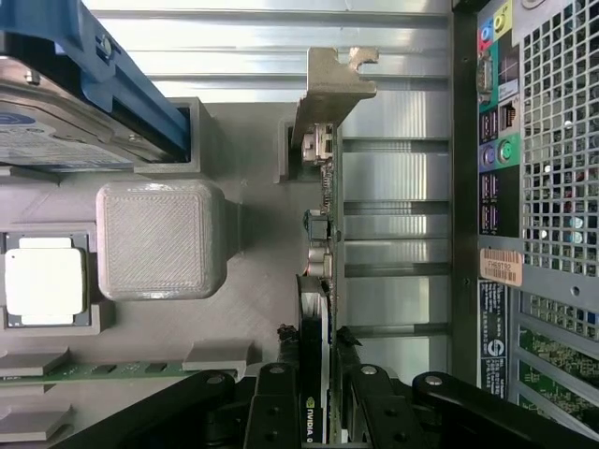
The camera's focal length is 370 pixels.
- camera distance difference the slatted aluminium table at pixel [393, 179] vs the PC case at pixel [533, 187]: 6.3 centimetres
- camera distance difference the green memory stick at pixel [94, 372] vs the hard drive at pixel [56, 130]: 8.5 centimetres
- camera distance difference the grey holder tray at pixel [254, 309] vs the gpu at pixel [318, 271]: 7.5 centimetres
